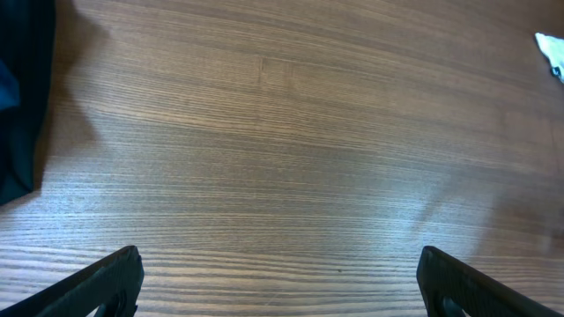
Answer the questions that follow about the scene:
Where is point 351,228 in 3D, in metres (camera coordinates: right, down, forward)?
(0.075, 0.075, 0.311)

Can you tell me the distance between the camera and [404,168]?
13.84 inches

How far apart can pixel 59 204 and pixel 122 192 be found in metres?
0.049

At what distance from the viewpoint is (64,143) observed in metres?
0.255

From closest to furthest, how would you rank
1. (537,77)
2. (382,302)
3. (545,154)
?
(382,302) < (545,154) < (537,77)

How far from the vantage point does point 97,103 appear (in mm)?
272

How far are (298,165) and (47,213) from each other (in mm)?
231

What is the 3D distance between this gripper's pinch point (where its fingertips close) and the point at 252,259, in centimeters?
19.1

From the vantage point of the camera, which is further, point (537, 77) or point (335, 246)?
point (537, 77)

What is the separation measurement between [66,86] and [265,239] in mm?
239

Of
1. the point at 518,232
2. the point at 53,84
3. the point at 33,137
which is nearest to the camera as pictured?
the point at 33,137

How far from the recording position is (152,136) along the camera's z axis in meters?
0.278

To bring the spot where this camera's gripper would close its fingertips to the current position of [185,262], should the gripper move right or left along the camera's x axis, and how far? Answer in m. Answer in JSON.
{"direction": "left", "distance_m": 0.086}

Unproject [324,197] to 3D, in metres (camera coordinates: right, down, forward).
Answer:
(0.046, 0.042, 0.312)

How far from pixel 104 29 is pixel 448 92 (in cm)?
44.4

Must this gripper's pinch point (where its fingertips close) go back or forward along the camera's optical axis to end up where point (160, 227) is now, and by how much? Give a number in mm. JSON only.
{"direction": "forward", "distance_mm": 163}

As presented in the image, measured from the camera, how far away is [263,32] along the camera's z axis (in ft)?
1.143

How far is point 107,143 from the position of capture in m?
0.265

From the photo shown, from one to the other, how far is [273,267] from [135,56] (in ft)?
0.842

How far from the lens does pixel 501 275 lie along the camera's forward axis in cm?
35.0

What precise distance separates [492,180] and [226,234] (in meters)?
0.363

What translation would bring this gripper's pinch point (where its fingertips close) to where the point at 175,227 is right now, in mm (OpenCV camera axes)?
(-96, 29, 166)

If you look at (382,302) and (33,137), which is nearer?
(33,137)

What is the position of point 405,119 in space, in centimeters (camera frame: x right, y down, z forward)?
(16.2, -5.2, 37.4)

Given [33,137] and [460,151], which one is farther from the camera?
[460,151]

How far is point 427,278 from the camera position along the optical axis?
90 millimetres

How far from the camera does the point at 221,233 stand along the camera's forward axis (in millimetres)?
272
